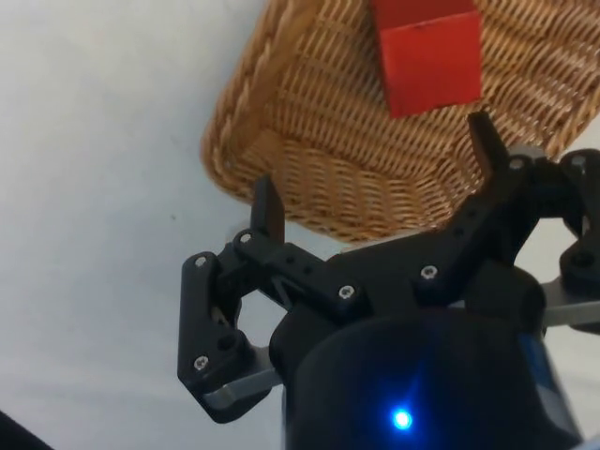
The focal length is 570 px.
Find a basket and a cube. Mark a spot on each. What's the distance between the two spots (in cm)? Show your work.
Basket: pixel (301, 117), depth ≈ 37.0 cm
Cube: pixel (429, 37), depth ≈ 28.5 cm
Offset across the image ≈ 6.7 cm
Depth offset = 37.0 − 28.5 = 8.5 cm
Distance = √(offset across the image² + depth offset²) = √(6.7² + 8.5²) = 10.8 cm
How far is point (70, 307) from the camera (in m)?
0.50
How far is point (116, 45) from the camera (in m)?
0.35
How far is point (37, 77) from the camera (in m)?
0.36
